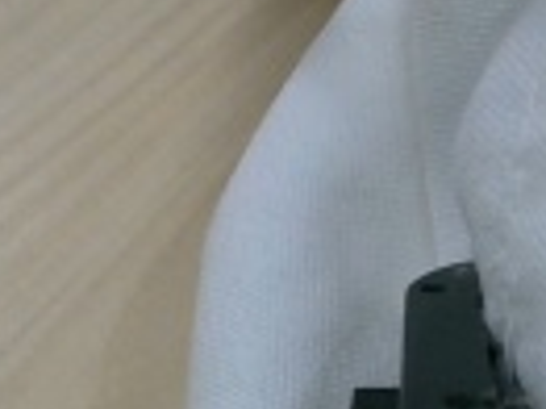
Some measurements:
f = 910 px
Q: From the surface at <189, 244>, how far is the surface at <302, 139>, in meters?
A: Approximately 0.03m.
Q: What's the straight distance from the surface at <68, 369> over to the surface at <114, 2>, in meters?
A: Approximately 0.08m.
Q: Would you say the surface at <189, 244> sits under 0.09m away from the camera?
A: No.
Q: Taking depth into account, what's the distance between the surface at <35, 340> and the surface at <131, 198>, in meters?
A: Approximately 0.03m.
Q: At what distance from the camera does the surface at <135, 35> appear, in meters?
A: Approximately 0.19m.
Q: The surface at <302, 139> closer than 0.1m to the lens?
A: No.
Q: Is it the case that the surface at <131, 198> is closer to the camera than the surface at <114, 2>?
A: Yes.
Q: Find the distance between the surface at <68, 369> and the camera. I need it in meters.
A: Approximately 0.15m.
